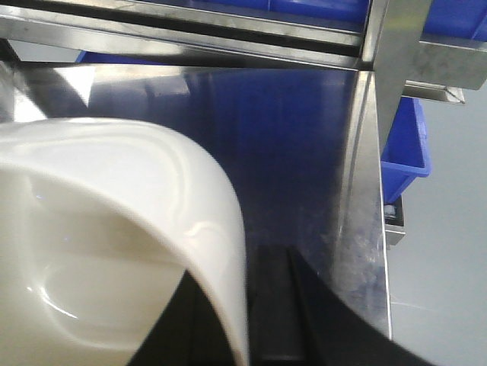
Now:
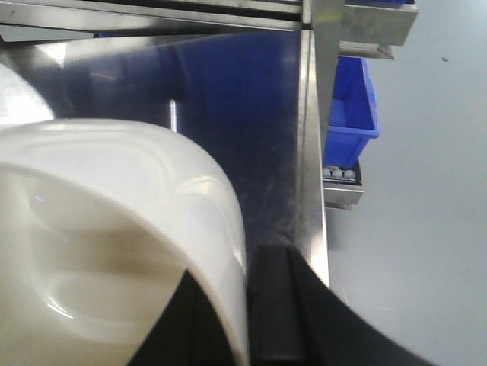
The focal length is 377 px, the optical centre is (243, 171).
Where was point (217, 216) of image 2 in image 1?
moved
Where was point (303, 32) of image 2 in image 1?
[361, 73]
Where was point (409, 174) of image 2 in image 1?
[454, 211]
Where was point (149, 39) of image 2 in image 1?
[178, 69]
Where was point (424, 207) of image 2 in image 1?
[468, 251]
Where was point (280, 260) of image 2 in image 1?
on the gripper
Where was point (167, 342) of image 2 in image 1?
on the gripper
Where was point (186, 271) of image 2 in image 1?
on the gripper
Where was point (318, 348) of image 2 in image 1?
on the gripper
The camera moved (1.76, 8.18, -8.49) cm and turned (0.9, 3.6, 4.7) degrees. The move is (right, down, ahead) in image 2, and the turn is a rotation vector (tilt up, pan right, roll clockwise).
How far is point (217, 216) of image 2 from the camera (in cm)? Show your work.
Match in image 1: it moved, so can't triangulate
Depth ≈ 10.7 cm
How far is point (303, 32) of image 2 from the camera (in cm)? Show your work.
Match in image 1: (361, 73)
Lens distortion: small
Without the rotation = (361, 73) rotated by (-0.9, -3.6, -4.7) degrees = (327, 73)
Shift in y = 73 - 32 = 41 px
Pixels from centre = 73 - 171 = -98 px
Depth = (focal length × move down - pixels from centre × move ahead) / shift = (377 × 8.18 - (-98) × (-8.49)) / 41 = (3083.86 - 832.02) / 41 = 2251.84 / 41 = 54.9 cm
